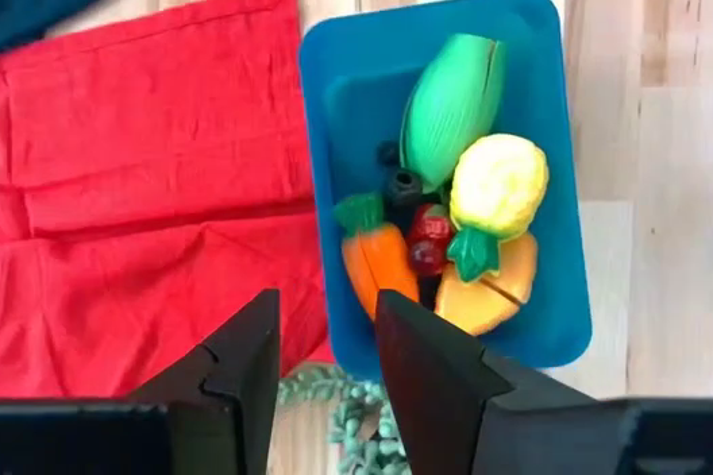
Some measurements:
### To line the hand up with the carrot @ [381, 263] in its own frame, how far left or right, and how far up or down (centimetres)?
3.8 cm right, 4.4 cm down

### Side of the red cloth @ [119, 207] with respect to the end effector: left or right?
Left

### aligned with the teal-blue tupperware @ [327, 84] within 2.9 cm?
No

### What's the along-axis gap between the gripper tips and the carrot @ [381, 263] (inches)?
5.2 in

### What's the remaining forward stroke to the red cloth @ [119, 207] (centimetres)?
19.7 cm

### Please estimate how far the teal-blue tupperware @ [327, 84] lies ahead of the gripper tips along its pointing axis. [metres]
0.201 m

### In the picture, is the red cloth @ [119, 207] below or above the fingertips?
Above

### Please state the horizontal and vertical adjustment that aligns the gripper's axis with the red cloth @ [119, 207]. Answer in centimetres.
13.4 cm left, 3.0 cm down

